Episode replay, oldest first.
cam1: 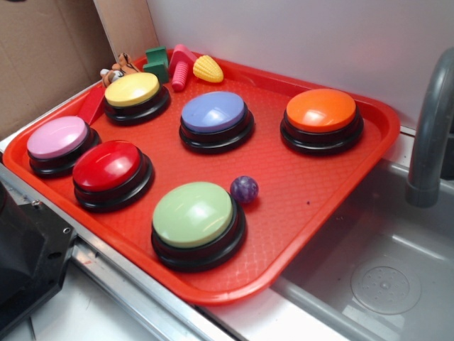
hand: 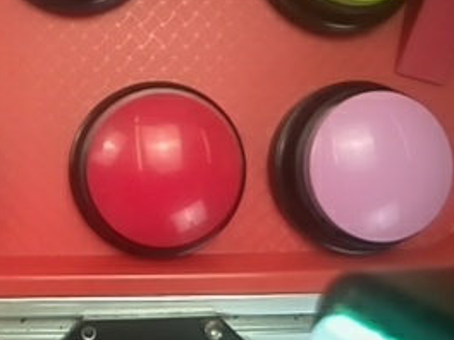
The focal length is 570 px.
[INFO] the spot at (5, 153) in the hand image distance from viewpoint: 271 mm
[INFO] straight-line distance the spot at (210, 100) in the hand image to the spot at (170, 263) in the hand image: 83 mm
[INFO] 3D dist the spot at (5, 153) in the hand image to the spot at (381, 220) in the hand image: 183 mm
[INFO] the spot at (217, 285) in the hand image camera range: 285 mm
